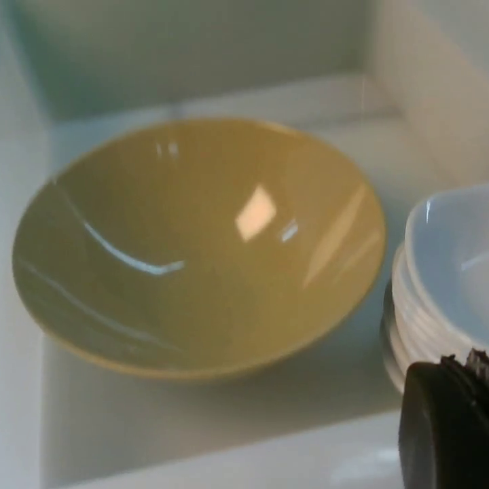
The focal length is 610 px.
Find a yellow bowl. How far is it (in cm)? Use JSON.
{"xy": [199, 242], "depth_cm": 44.6}
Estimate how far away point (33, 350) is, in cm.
39.6
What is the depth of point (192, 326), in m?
0.41
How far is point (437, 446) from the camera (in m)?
0.09
